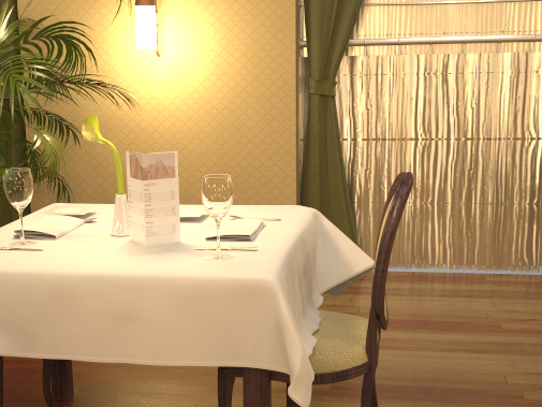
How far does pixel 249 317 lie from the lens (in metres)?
2.44

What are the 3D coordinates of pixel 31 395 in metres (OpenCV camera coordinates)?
(-0.94, 0.76, 3.66)

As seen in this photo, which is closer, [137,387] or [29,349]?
[29,349]

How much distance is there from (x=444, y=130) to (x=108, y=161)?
1979 mm

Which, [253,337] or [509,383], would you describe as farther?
[509,383]

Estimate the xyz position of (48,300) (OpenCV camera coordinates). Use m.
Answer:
(-0.59, 0.26, 2.50)

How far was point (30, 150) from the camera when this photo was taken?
5299 mm

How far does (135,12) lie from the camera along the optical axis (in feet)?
17.2

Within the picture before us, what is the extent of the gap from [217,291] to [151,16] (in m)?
3.09

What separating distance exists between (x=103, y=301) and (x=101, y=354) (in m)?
0.15

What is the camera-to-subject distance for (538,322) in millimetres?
4634

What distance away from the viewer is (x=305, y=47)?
5.66m

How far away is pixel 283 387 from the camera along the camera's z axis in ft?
12.3

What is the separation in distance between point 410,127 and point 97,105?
184 cm

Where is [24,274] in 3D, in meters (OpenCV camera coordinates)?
(-0.66, 0.19, 2.51)

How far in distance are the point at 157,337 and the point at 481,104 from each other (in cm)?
353

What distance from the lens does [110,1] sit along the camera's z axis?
18.2 feet

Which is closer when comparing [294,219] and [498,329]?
[294,219]

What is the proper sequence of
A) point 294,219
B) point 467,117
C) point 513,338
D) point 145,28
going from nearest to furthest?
point 294,219
point 513,338
point 145,28
point 467,117

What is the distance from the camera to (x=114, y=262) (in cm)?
259

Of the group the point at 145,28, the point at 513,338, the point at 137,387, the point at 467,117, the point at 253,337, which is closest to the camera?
the point at 253,337

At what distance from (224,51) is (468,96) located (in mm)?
1406

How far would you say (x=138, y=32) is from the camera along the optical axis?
5.23m
